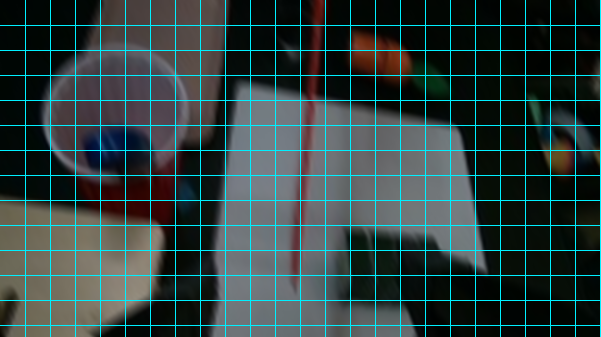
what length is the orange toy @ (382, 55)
7.2 cm

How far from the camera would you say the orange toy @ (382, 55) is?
46.5 cm

